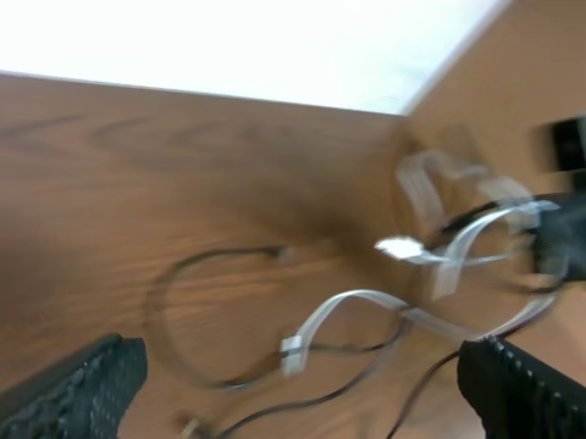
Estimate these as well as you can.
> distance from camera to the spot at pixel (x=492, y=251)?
Estimated at 0.871 m.
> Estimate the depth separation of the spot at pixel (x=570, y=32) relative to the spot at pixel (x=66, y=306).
0.407 m farther.
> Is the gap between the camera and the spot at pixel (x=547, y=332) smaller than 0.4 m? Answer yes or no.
No
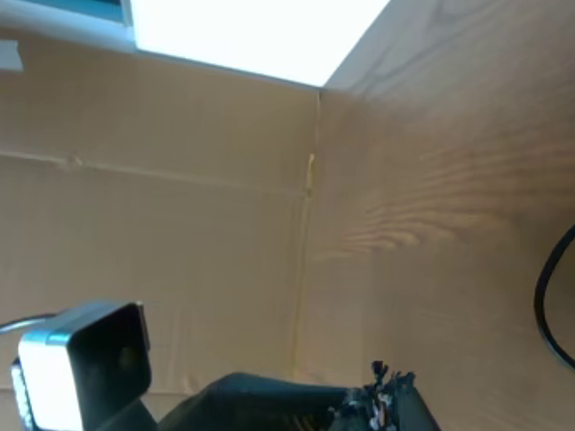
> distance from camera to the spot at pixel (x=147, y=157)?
Estimated at 1.004 m.
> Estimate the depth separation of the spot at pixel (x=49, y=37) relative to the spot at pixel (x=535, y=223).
0.628 m farther.
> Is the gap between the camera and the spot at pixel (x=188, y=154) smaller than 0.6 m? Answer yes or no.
No
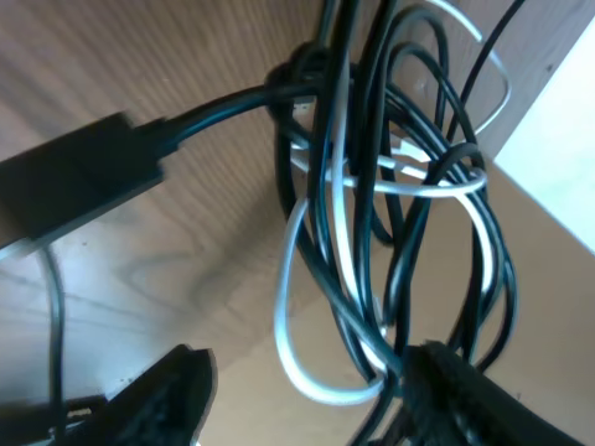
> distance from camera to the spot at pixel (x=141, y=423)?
Estimated at 0.064 m.
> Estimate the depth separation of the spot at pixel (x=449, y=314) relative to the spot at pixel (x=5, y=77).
0.635 m farther.
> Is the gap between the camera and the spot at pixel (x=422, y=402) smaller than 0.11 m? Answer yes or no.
Yes
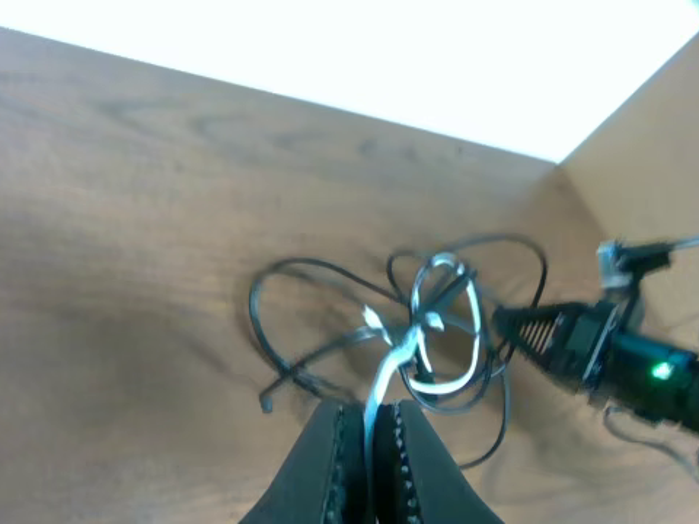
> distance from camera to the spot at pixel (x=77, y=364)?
Estimated at 0.361 m.
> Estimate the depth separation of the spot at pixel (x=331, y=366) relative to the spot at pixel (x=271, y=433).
0.065 m farther.
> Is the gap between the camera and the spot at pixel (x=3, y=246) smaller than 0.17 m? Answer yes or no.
No
